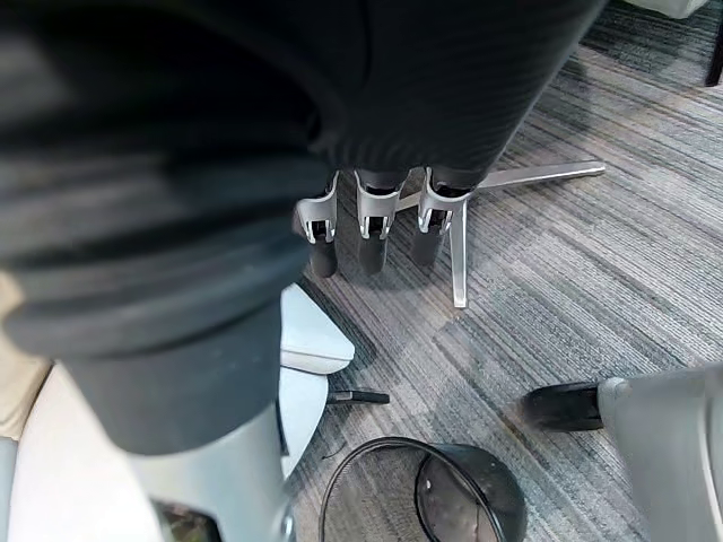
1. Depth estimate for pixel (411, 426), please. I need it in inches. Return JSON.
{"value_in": 25.1}
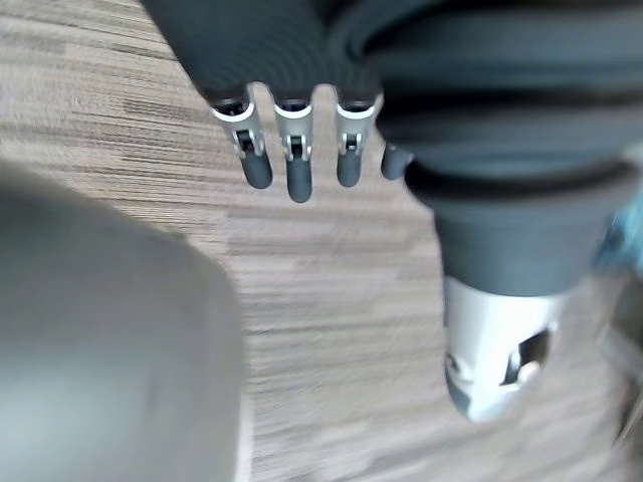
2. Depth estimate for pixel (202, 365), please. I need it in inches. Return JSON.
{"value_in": 6.7}
